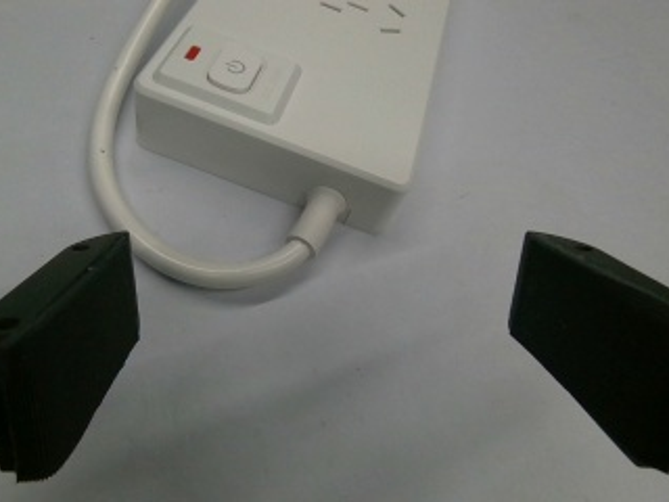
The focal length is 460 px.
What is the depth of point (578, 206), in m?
0.174
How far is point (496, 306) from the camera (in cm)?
14.7
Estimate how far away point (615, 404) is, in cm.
7.7
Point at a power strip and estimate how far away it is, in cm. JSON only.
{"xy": [283, 82], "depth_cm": 14.0}
